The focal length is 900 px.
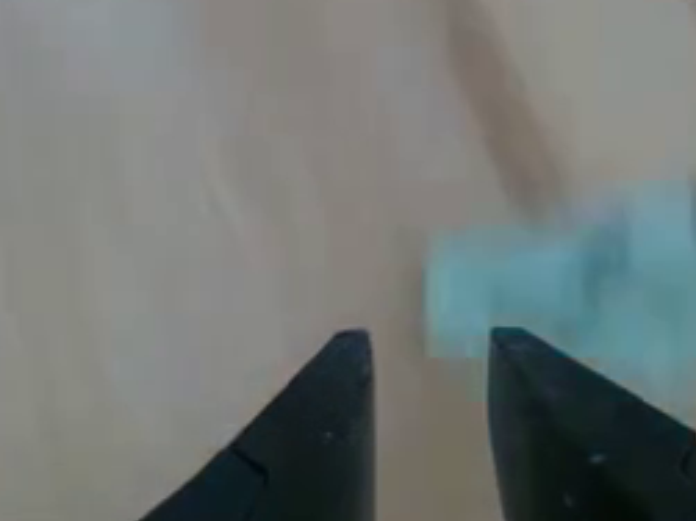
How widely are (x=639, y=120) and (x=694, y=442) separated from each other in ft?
0.330

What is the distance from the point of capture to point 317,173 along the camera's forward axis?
0.541ft

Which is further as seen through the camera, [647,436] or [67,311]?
[67,311]

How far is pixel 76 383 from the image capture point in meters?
0.160

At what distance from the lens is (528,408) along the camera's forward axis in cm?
8.9

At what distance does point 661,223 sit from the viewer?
0.158 meters

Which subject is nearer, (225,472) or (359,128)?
(225,472)

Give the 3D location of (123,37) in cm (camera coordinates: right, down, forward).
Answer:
(-4.4, -4.3, 17.1)

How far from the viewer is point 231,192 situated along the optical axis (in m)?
0.165

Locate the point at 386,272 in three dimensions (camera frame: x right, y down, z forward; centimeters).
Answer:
(0.7, 0.2, 16.1)

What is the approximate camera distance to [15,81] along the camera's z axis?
0.559 feet

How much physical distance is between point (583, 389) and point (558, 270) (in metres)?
0.069

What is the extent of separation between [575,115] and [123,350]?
3.65 inches

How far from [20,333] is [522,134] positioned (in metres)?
0.098

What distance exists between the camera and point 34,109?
0.169m

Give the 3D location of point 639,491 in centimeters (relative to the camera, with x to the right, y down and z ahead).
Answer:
(2.1, 1.7, 6.8)

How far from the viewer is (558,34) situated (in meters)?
0.168

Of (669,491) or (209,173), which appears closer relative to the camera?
(669,491)

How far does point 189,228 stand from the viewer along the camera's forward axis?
16.4 centimetres

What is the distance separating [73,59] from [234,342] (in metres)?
0.063

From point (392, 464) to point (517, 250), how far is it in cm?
4.3
